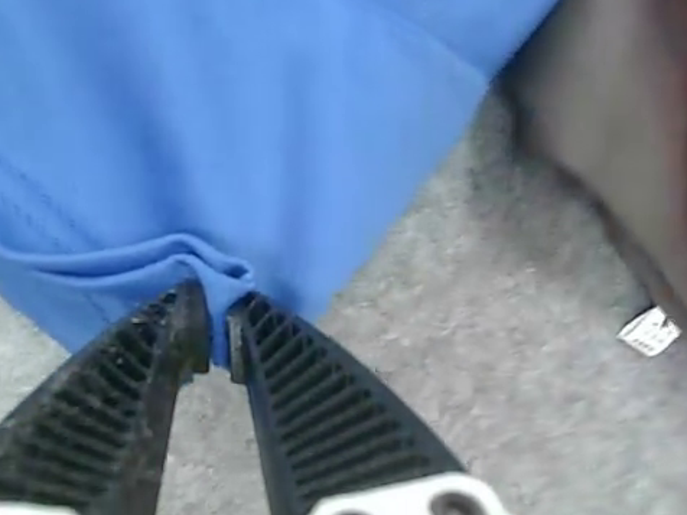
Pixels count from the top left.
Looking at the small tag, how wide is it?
1.4 cm
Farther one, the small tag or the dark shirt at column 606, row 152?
The small tag
